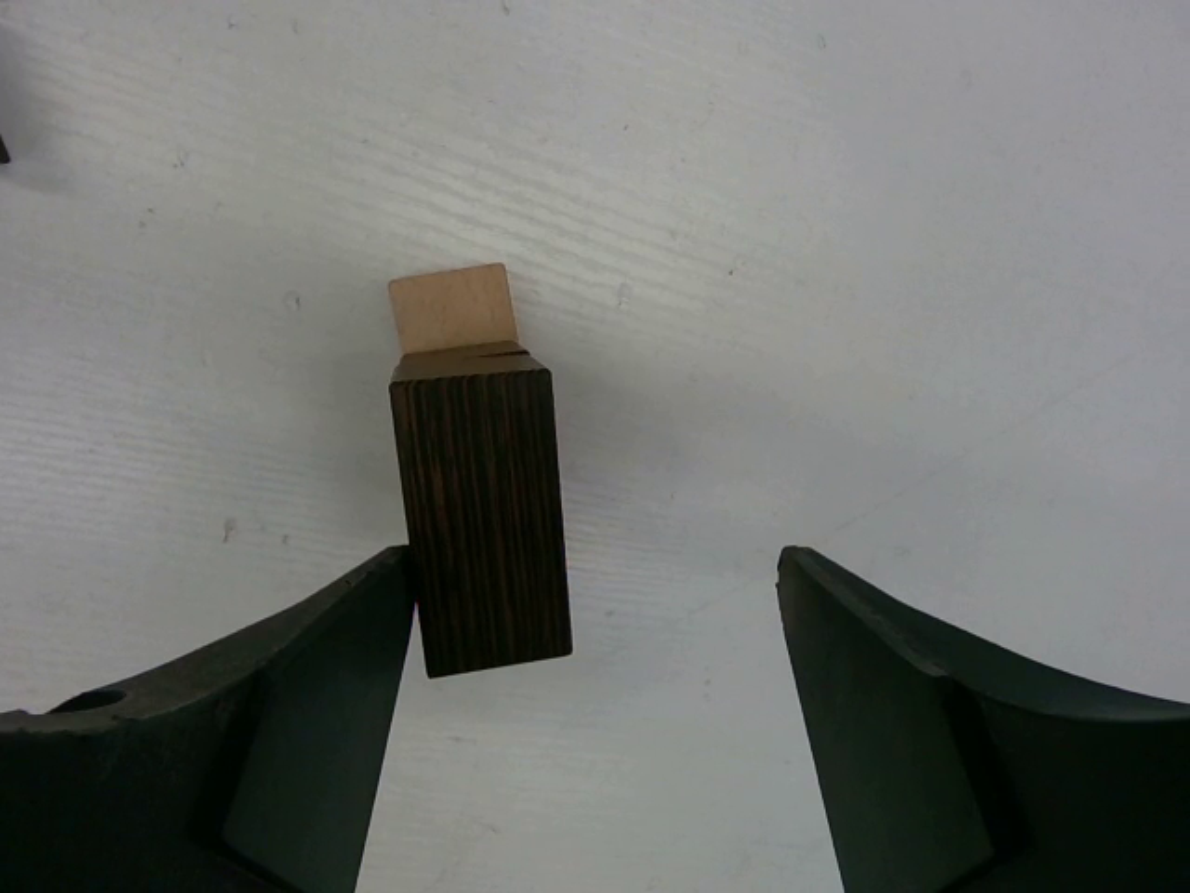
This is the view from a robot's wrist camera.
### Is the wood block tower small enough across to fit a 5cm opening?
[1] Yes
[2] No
1

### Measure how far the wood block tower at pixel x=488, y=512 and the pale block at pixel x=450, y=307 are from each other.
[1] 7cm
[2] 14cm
1

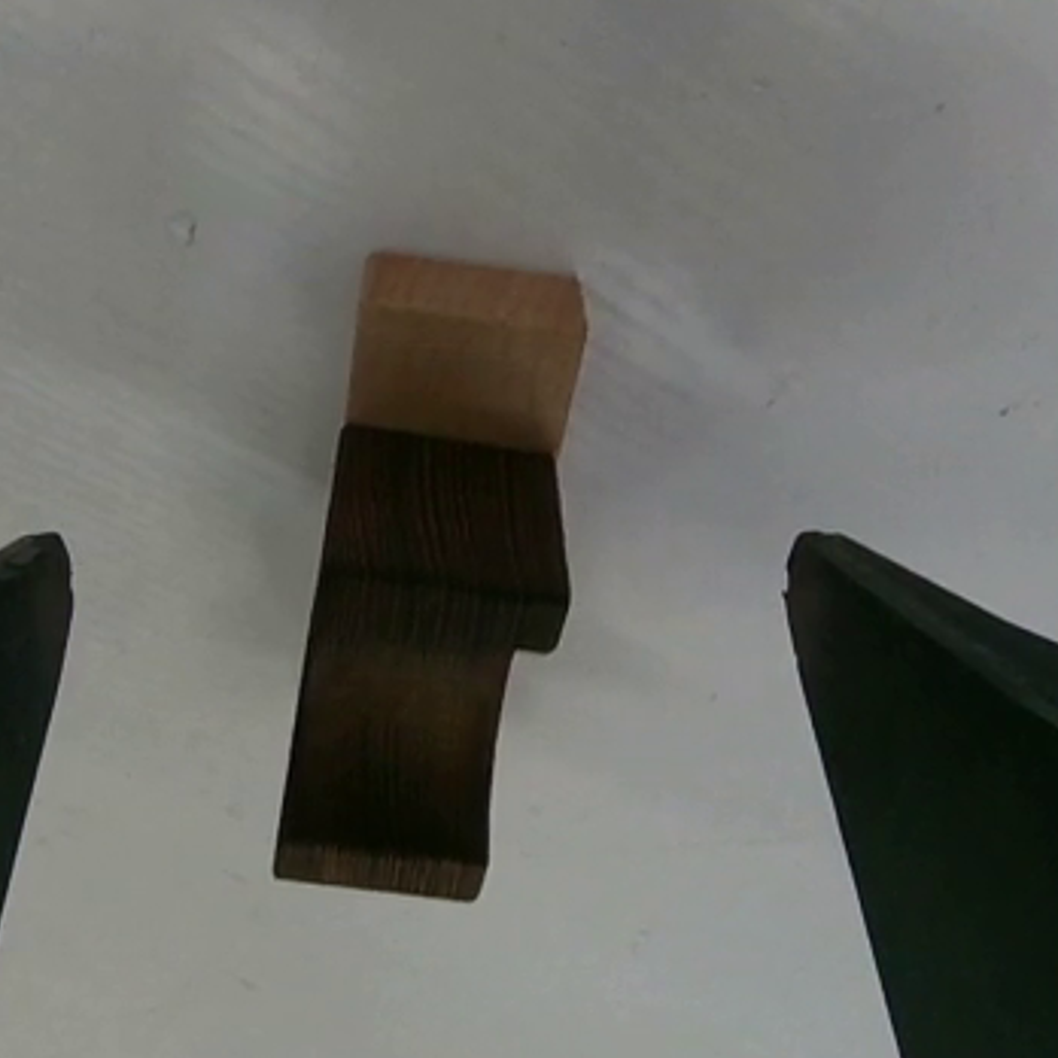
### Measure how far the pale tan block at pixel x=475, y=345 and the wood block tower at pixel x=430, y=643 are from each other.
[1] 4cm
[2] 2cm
1

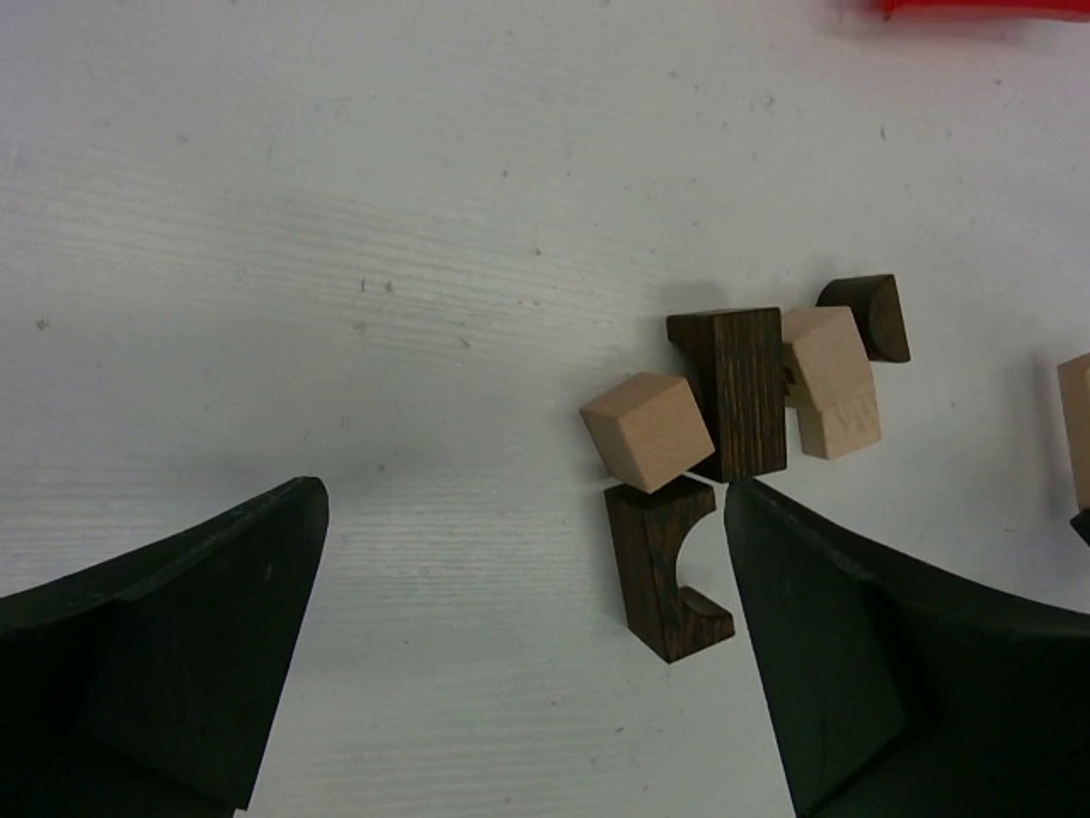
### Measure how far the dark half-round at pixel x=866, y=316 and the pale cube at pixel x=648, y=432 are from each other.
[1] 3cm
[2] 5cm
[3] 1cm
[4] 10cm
4

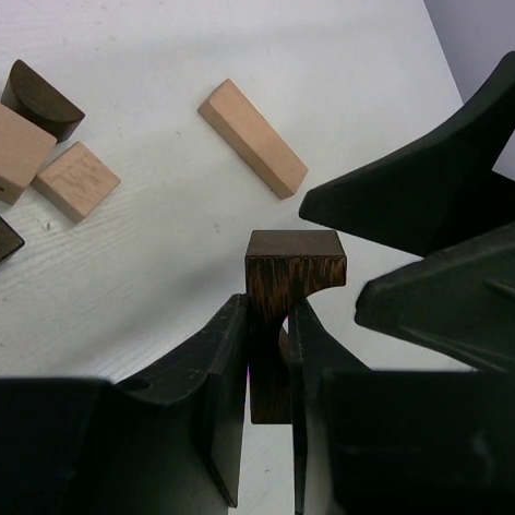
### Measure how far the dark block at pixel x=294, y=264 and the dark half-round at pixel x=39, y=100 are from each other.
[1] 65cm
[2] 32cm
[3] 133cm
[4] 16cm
4

